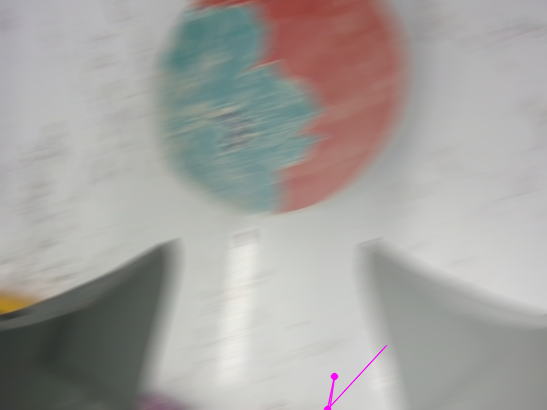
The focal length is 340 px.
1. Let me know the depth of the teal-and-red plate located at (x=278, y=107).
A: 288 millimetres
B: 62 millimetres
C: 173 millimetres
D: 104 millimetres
A
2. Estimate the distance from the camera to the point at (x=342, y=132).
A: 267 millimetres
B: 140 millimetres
A
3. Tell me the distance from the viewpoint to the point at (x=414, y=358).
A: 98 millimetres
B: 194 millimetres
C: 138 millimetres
A
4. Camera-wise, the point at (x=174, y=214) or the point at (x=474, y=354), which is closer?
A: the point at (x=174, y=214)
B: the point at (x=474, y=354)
B
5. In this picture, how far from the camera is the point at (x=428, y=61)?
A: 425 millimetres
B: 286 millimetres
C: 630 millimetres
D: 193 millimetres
B
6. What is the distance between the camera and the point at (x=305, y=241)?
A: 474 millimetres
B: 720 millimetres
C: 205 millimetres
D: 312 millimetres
D
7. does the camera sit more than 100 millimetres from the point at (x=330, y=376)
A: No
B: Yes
B
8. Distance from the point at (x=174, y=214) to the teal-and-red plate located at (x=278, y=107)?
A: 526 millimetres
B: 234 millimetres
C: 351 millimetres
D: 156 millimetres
D
